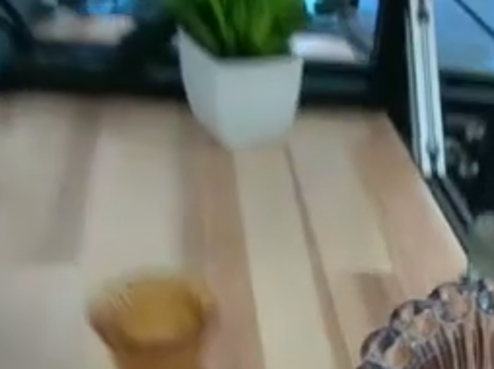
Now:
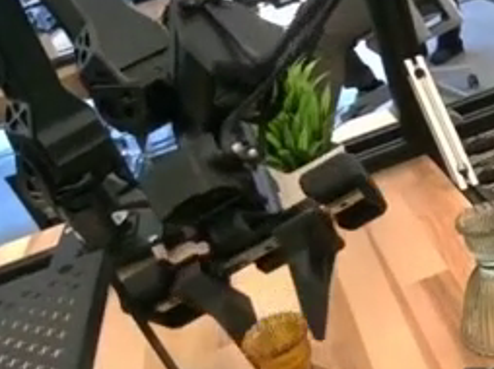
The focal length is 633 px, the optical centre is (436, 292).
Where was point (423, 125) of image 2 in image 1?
[401, 76]
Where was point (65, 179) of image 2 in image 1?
moved
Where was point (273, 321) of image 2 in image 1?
[161, 292]
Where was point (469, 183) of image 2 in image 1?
[435, 171]
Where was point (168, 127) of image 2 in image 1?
out of view
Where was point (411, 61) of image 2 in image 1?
out of view
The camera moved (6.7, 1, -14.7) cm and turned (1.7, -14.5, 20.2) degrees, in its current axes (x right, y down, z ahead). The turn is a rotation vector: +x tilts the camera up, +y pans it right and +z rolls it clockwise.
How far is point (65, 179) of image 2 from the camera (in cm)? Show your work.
Match in image 1: it moved, so can't triangulate
Depth ≈ 43.6 cm
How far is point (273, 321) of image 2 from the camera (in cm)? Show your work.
Match in image 1: (161, 292)
Lens distortion: small
Corrected for the turn = (161, 292) rotated by (-1.7, 14.5, -20.2) degrees = (351, 372)
Parallax in x = 351 - 273 = 78 px
Pixels from centre = 351 - 436 = -85 px
Depth = (focal length * move right - pixels from centre * move ahead) / parallax = (633 * 6.7 - (-85) * (-14.7)) / 78 = (4241.1 - 1249.5) / 78 = 2991.6 / 78 = 38.4 cm
